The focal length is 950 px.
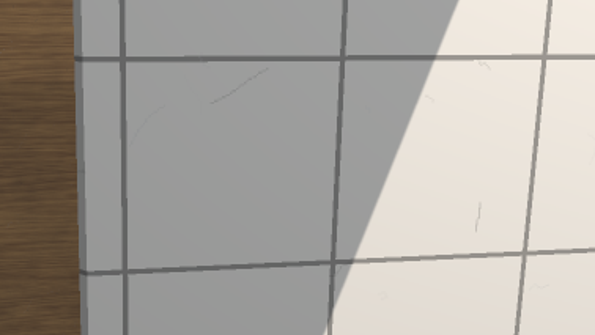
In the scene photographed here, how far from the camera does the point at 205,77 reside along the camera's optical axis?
0.800 feet

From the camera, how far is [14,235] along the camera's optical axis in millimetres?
1087

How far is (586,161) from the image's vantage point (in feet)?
0.903

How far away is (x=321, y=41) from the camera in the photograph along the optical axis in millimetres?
248

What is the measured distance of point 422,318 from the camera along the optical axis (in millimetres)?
277

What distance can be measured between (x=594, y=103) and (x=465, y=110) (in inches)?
1.51

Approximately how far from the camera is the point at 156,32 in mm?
238

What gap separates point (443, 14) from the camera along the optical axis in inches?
9.99

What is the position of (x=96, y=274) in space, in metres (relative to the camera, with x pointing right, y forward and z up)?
(-0.053, 0.252, -0.028)

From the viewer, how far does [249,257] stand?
10.24 inches

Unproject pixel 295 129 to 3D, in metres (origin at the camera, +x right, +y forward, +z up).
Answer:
(-0.001, 0.253, 0.010)

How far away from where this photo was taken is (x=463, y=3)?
0.834 feet

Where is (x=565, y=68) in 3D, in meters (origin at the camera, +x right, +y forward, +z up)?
(0.074, 0.266, 0.027)
